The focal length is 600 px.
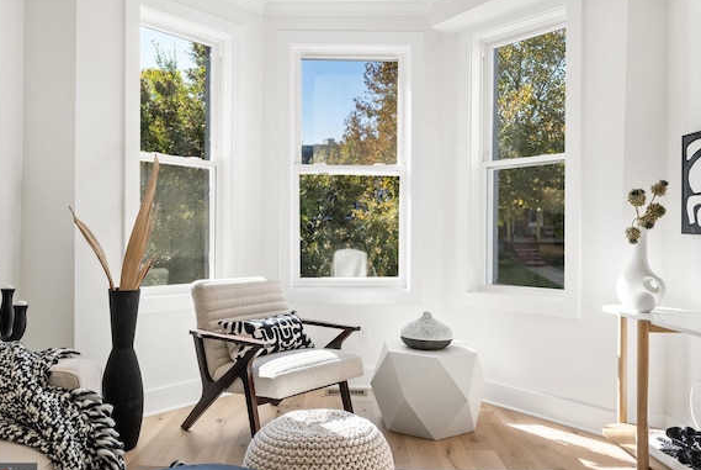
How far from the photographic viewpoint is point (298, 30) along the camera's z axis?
14.0 feet

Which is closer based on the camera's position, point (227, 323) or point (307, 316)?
point (227, 323)

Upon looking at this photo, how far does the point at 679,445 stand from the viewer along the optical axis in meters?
2.57

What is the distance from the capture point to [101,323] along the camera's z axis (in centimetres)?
336

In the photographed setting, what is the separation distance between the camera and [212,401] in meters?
3.25

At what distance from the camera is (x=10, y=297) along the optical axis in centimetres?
255

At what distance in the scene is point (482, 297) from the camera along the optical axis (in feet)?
13.3

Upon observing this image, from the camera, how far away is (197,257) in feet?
13.3

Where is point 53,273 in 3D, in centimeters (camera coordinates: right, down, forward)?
(-160, 21, 323)

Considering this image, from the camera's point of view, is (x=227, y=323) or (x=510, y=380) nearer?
(x=227, y=323)

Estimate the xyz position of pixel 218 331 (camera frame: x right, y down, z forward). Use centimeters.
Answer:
(-73, 53, 334)

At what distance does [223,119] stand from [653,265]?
9.31ft

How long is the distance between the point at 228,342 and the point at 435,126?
7.01 ft

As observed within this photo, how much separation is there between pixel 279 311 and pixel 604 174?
2.06m

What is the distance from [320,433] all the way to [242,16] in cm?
300

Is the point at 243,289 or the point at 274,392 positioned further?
the point at 243,289

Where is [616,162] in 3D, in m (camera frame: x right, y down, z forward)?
(1.48, -0.40, 3.34)

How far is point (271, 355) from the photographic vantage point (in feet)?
10.7

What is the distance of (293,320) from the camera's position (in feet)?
11.5

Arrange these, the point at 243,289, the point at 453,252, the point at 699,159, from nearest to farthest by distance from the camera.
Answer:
the point at 699,159 → the point at 243,289 → the point at 453,252

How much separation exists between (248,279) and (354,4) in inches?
81.9

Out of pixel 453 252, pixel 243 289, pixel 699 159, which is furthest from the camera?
pixel 453 252

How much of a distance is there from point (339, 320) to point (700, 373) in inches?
87.8
